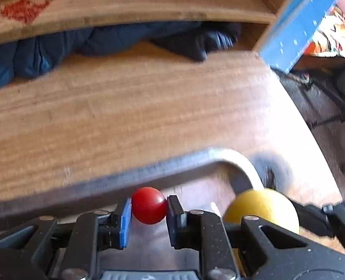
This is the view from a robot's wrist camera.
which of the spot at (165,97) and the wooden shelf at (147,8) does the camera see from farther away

The spot at (165,97).

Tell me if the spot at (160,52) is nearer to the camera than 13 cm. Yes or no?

No.

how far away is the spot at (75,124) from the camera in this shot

20.4 cm.

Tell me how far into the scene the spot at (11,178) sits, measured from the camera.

16.7 cm.

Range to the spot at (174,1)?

21.7 cm.

